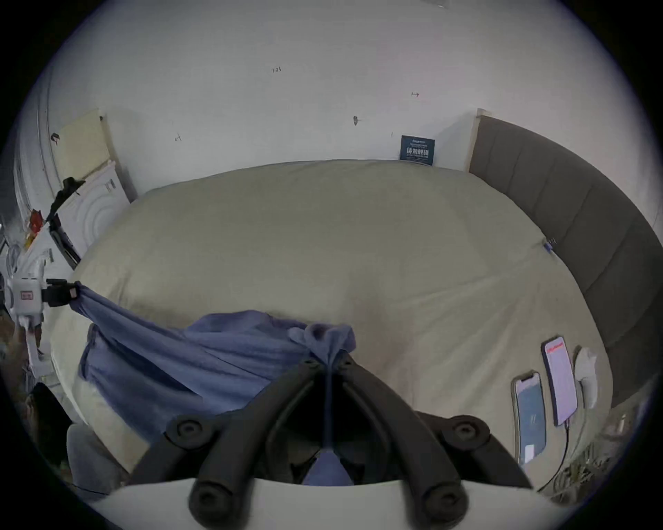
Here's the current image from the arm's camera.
Of pixel <201, 311> and pixel <361, 96>, nearest the camera position is pixel <201, 311>.
Pixel <444, 278> appears at a camera distance of 300 millimeters.
For pixel <279, 231> versus pixel <211, 291>, closer to the camera is pixel <211, 291>.
The z-distance from the camera to pixel <272, 311> is 280 millimeters.
Pixel <211, 291> and pixel <361, 96> sit about 919 millimeters from each other.
The camera depth at pixel <228, 250> is 380 millimeters.
